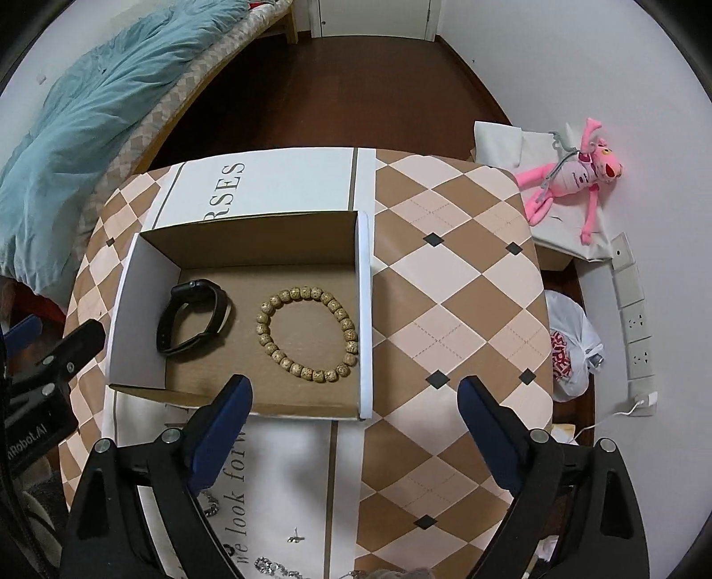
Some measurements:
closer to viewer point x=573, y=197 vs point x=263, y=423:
point x=263, y=423
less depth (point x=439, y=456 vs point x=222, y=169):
point x=439, y=456
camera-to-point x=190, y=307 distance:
21.4 cm
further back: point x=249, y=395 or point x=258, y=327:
point x=258, y=327
